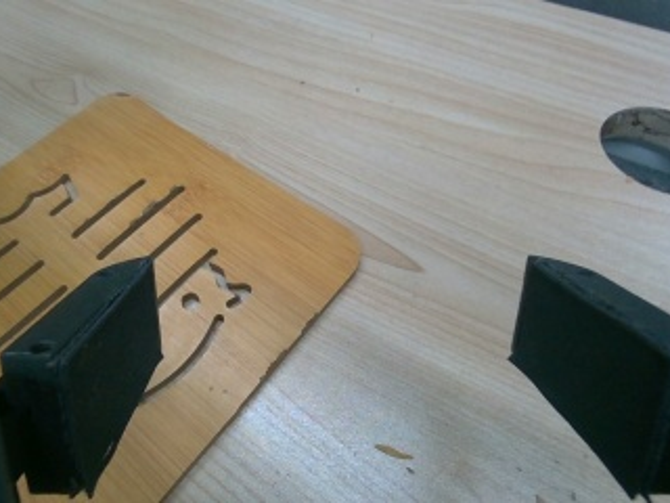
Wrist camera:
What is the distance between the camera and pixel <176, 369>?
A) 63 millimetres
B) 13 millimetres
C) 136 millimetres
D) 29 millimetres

C

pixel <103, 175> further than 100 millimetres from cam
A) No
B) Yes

B

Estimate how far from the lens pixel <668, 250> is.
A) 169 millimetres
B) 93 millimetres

A

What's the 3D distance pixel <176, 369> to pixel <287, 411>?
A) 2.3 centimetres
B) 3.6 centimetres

B

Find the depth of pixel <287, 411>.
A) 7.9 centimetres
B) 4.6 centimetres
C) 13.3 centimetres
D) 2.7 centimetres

C

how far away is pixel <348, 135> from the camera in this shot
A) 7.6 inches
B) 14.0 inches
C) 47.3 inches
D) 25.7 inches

A

